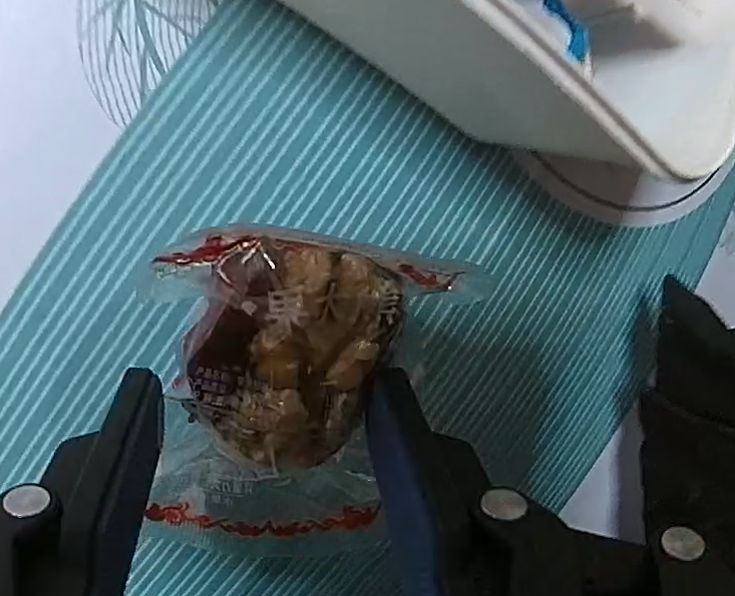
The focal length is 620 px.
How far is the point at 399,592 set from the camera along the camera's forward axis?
213mm

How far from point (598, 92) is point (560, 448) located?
6.38 inches

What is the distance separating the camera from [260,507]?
13.3cm

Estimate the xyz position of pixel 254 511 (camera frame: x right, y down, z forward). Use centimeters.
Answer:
(-2.4, 4.9, 13.3)

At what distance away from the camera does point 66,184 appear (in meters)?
0.143

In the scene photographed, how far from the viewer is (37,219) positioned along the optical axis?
142 mm

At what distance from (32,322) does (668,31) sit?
0.642 ft

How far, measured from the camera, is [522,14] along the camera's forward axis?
9.0cm

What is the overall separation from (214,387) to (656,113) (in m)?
0.126

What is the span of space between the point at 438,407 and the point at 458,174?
0.074 m

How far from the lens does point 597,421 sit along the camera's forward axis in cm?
23.3

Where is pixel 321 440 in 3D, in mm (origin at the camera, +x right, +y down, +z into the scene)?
(-9, 29, 122)

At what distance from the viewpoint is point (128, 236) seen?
0.498 feet

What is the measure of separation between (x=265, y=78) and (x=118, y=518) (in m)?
0.120

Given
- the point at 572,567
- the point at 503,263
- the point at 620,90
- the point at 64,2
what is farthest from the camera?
the point at 503,263

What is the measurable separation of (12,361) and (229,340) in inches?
3.03

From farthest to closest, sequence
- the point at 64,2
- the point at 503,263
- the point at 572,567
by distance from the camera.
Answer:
the point at 503,263
the point at 64,2
the point at 572,567

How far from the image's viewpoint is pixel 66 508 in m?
0.075

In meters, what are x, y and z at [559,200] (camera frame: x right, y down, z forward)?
(0.066, -0.031, 0.202)

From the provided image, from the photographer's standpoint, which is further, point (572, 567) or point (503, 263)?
point (503, 263)

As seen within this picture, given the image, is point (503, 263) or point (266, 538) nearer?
point (266, 538)

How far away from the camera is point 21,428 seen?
0.491 feet
